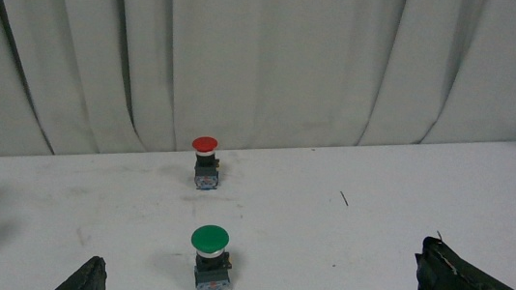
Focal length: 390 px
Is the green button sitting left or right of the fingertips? left
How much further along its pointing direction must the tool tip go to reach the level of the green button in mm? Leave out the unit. 230
